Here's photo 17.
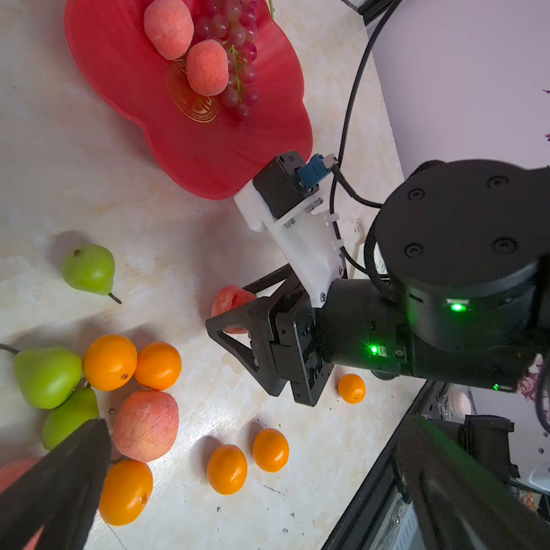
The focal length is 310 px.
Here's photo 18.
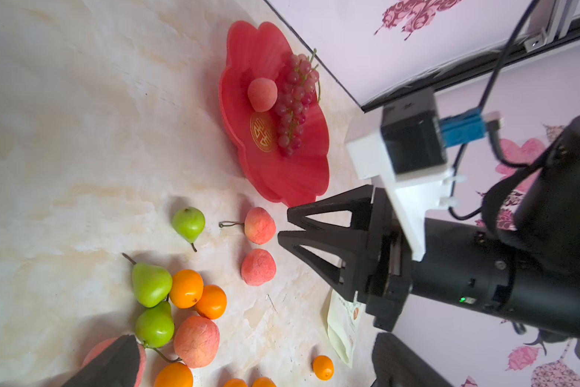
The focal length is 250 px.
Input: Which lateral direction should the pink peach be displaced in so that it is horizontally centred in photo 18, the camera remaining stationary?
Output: Right
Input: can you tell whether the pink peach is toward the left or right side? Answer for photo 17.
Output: Left
